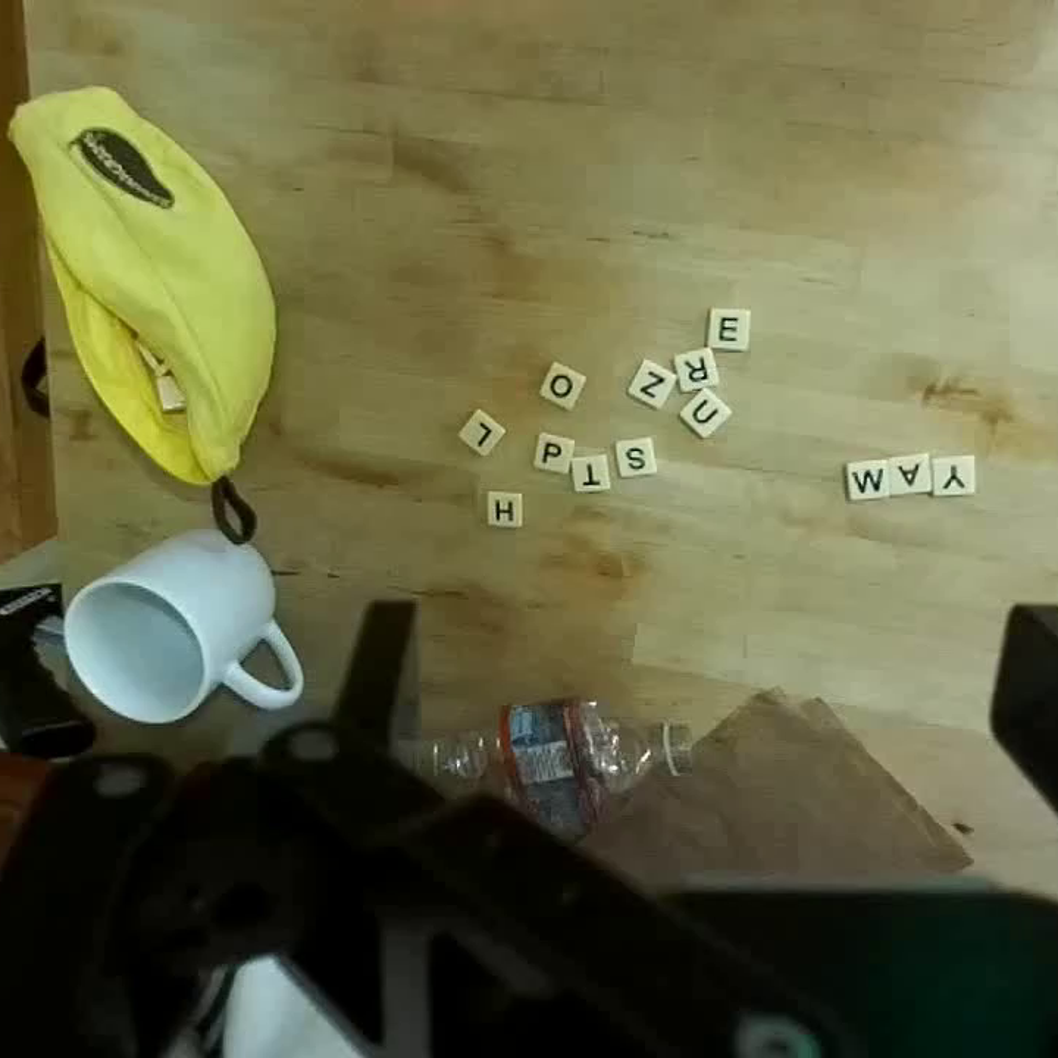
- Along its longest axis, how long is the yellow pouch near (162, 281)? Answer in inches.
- ~8.1 in
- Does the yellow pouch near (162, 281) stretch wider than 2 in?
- yes
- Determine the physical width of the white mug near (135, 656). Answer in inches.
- ~4.3 in
